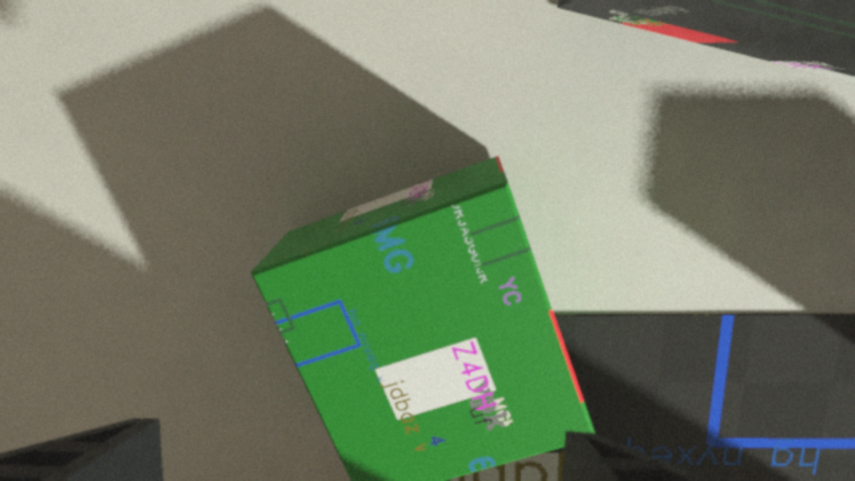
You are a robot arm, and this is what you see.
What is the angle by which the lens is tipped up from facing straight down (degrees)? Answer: 17
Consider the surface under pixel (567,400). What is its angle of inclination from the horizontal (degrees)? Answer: 0
